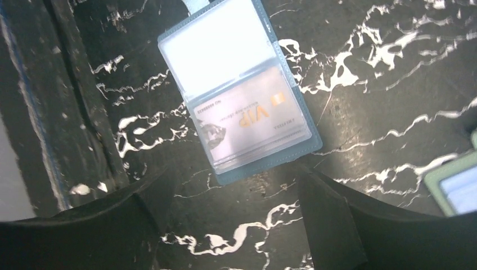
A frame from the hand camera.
breadth of the credit card (m) ... 0.060
the credit card end-to-end length (m) ... 0.088
the credit card depth from viewpoint (m) ... 0.215
